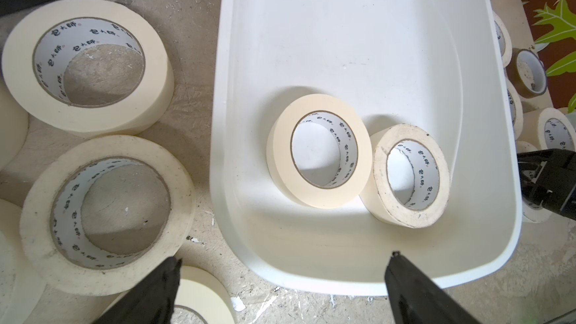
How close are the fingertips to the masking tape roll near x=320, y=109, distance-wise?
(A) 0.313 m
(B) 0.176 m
B
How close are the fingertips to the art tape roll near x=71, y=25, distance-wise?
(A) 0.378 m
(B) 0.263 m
B
